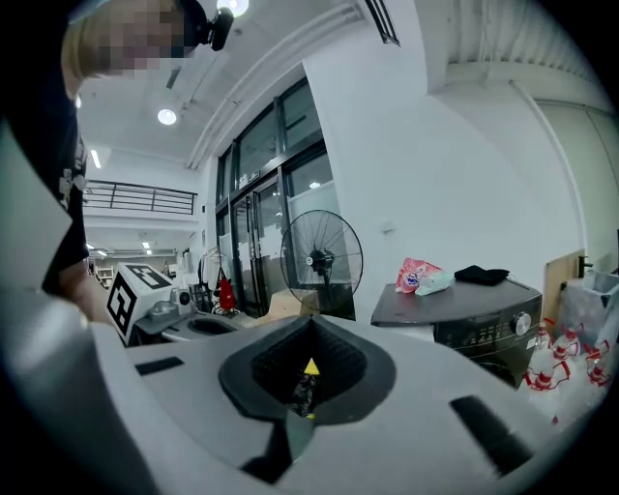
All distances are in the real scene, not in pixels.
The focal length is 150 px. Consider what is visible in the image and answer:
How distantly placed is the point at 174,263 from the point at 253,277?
3.60 metres

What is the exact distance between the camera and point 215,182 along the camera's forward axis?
131.73 inches

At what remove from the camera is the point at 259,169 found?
7.537 ft

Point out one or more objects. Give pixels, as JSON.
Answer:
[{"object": "machine", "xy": [456, 302]}]

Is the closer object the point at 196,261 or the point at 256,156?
the point at 256,156

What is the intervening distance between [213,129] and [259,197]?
2.50 m

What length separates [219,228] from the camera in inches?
132.69

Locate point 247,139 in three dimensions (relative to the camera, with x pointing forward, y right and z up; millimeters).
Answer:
(2844, -1492, 2471)

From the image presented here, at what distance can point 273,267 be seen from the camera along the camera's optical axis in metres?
2.32

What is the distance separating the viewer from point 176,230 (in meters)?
3.32

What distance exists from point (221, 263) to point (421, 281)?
141.34 inches

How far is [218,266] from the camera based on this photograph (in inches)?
121.01

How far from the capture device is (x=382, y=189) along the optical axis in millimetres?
1117

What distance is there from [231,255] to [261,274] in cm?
94.6

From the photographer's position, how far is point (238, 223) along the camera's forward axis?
2.86m

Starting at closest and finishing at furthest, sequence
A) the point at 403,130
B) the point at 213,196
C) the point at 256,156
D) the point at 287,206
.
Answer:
the point at 403,130, the point at 287,206, the point at 256,156, the point at 213,196

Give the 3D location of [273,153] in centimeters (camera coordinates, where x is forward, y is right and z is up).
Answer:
(229.1, -65.9, 161.4)

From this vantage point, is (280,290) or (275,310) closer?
(275,310)
